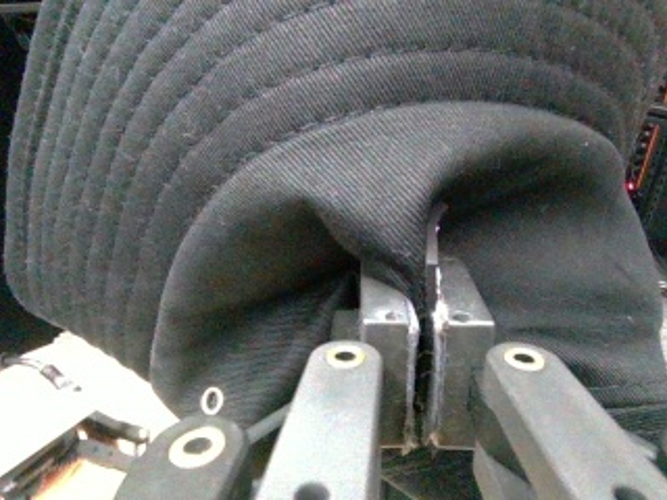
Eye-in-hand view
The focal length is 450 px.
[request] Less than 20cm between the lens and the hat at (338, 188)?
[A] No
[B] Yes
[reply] B
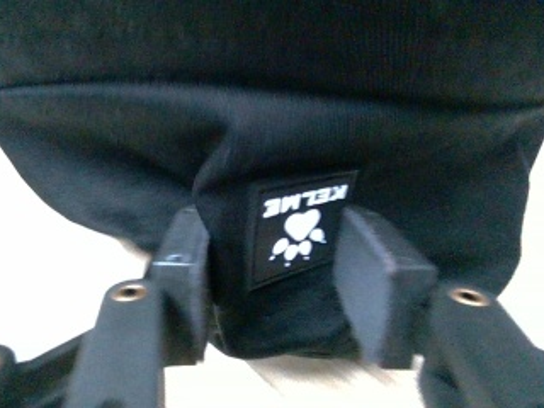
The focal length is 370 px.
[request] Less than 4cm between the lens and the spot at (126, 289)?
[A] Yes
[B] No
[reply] B
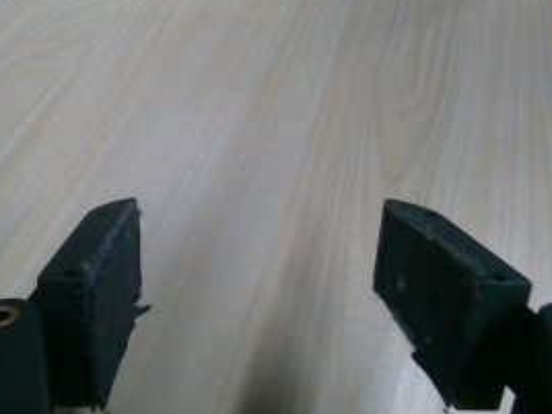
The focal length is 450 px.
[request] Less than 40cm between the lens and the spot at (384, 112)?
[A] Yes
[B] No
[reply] A
